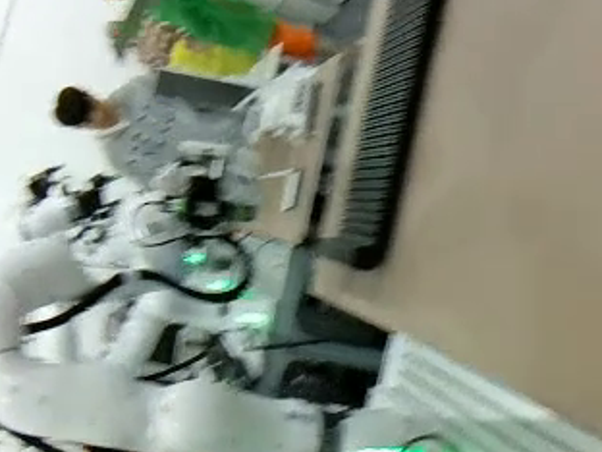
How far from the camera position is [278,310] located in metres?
2.136

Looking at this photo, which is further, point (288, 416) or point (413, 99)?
point (288, 416)

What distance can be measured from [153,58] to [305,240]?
3704 mm

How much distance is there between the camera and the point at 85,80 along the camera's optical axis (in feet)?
17.525

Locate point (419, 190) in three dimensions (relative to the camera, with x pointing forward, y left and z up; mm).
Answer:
(877, -150, 46)

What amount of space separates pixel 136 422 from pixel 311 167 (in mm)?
1229

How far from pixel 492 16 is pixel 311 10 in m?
5.127

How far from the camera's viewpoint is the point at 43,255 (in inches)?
42.40

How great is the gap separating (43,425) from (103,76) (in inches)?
191.43

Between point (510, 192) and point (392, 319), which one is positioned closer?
point (510, 192)

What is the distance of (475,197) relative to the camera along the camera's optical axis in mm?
727

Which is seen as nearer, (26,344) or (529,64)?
(529,64)

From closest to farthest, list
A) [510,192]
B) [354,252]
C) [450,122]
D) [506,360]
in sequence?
[506,360] < [510,192] < [450,122] < [354,252]

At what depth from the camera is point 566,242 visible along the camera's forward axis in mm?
553

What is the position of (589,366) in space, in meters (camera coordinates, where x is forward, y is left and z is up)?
(0.488, -0.218, -0.104)

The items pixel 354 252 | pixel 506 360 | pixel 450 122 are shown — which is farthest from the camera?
pixel 354 252

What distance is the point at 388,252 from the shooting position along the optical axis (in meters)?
0.924

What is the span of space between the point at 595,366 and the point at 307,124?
179.7cm

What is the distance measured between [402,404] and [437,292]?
1.344 ft

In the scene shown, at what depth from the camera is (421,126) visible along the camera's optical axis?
91.6 cm

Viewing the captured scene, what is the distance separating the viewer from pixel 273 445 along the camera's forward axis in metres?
0.989

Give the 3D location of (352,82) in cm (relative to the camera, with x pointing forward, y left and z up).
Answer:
(200.9, -14.7, 42.2)

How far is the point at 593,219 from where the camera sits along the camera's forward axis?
1.724 feet
